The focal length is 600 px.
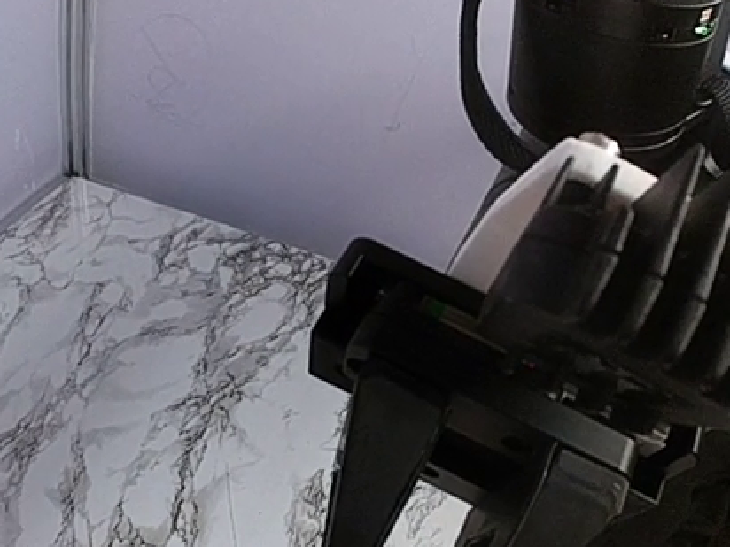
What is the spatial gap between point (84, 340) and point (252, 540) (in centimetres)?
27.6

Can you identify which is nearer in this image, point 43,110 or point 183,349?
point 183,349

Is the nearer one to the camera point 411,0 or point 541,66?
point 541,66

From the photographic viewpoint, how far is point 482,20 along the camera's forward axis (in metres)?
0.606

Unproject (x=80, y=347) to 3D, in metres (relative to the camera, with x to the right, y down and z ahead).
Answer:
(-0.290, 0.070, 0.561)

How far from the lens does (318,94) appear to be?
701 millimetres

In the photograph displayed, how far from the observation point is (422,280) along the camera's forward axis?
0.456 ft

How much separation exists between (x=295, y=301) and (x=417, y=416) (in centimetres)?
56.5

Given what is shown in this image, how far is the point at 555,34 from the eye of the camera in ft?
0.455

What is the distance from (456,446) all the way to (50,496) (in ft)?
1.380

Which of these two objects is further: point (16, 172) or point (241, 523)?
point (16, 172)

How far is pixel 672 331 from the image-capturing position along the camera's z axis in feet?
0.178

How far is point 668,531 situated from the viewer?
0.455 m

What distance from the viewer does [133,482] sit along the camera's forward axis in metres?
0.462

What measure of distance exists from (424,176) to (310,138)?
0.485 feet

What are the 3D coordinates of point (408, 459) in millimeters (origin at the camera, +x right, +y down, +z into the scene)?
(9, 39, 122)

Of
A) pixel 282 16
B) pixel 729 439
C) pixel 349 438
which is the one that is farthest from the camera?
pixel 282 16

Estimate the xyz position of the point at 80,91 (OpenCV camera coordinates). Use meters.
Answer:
(-0.402, -0.267, 0.766)

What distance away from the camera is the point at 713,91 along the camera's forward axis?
0.169 meters

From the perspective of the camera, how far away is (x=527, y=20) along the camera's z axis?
14.4 centimetres

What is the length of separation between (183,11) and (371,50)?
0.245 m

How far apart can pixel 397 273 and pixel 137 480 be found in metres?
0.420

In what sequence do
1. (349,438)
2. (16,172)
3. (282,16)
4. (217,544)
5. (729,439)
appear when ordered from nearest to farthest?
(349,438)
(217,544)
(729,439)
(282,16)
(16,172)
